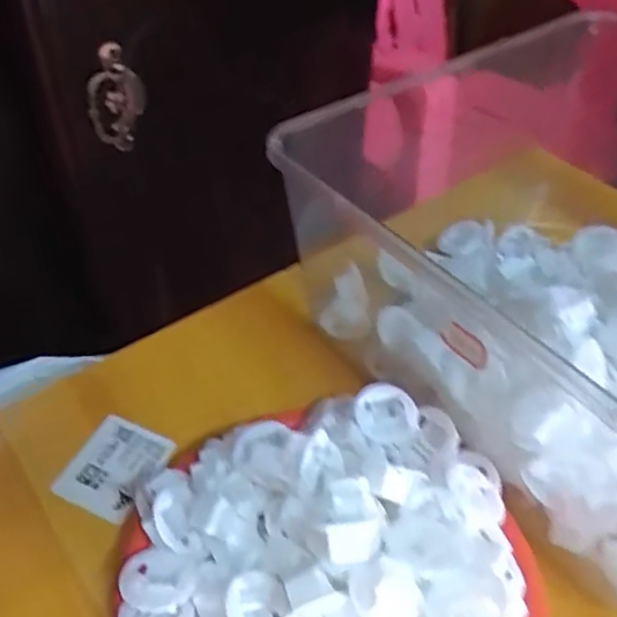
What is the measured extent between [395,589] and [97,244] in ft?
2.35

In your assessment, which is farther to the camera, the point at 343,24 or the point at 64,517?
the point at 343,24

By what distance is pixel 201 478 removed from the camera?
322 mm

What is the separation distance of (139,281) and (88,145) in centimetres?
24.1

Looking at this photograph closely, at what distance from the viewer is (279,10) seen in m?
0.66

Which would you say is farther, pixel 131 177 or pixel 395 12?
pixel 395 12

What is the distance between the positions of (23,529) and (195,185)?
22.84 inches

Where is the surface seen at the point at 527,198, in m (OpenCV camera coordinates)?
(0.182, -0.092, 0.554)

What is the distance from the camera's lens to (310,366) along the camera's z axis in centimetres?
45.2

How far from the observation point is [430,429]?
0.34m

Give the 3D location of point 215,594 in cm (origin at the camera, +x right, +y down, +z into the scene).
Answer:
(-4.2, 12.8, 28.4)

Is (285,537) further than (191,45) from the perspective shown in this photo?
No

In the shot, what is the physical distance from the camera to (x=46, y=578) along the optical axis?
1.074 feet

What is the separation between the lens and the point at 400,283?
18.40 inches

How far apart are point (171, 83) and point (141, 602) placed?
560 millimetres

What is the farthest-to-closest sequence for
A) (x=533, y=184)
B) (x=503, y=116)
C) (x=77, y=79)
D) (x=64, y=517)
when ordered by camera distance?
(x=503, y=116) → (x=77, y=79) → (x=533, y=184) → (x=64, y=517)

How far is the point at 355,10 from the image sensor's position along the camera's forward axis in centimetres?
70.6

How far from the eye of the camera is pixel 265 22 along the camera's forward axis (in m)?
0.66

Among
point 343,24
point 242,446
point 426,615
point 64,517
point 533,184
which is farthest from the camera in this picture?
point 343,24

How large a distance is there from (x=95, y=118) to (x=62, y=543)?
34.2 centimetres

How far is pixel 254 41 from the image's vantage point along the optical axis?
68.4 centimetres

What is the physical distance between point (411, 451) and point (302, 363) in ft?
0.44

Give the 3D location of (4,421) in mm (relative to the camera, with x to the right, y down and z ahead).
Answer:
(-189, 70, 391)
